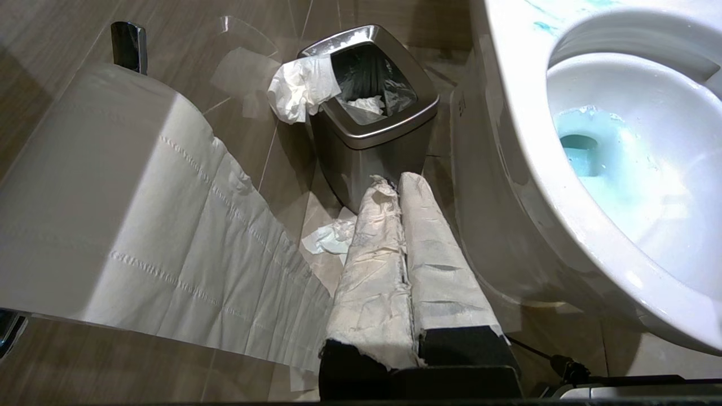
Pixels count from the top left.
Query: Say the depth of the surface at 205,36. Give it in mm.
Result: 344 mm
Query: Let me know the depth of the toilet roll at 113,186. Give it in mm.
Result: 142 mm
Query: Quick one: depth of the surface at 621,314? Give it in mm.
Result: 336 mm
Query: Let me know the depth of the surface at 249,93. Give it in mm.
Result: 455 mm
